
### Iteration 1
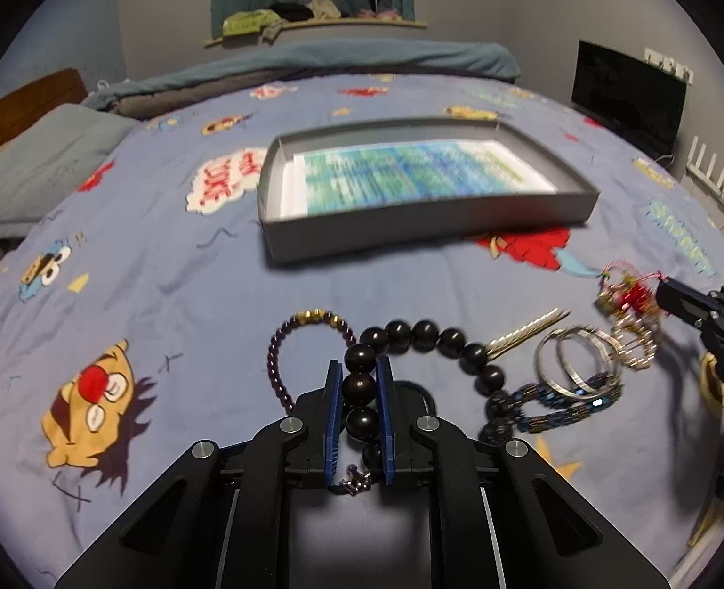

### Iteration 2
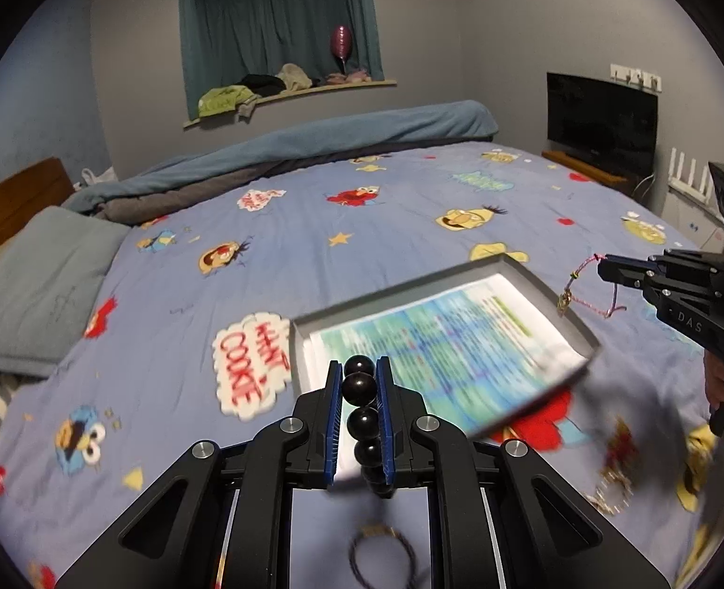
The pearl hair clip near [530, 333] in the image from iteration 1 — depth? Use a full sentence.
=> The photo places the pearl hair clip near [530, 333] in the image from iteration 1 at a depth of 14.5 centimeters.
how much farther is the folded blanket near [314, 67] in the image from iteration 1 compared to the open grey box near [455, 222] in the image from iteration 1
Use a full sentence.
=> Relative to the camera, the folded blanket near [314, 67] in the image from iteration 1 is deeper than the open grey box near [455, 222] in the image from iteration 1 by 61.1 centimeters.
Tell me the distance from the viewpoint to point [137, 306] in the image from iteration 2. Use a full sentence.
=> The distance between the camera and point [137, 306] in the image from iteration 2 comes out to 42.9 centimeters.
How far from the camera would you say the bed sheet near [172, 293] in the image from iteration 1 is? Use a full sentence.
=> Judging by eye, the bed sheet near [172, 293] in the image from iteration 1 is 17.9 centimeters from the camera.
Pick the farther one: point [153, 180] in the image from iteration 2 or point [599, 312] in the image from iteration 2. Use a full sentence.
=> Of point [153, 180] in the image from iteration 2 and point [599, 312] in the image from iteration 2, the one with the larger depth is point [153, 180] in the image from iteration 2.
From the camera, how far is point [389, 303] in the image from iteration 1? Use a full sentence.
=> The distance between the lens and point [389, 303] in the image from iteration 1 is 16.8 centimeters.
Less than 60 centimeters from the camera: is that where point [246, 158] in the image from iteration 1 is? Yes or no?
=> yes
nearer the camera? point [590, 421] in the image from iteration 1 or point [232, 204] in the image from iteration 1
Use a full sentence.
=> Of point [590, 421] in the image from iteration 1 and point [232, 204] in the image from iteration 1, the shallower in depth is point [590, 421] in the image from iteration 1.
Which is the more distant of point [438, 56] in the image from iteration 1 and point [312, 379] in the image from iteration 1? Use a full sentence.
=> Given point [438, 56] in the image from iteration 1 and point [312, 379] in the image from iteration 1, the farther one from the lens is point [438, 56] in the image from iteration 1.
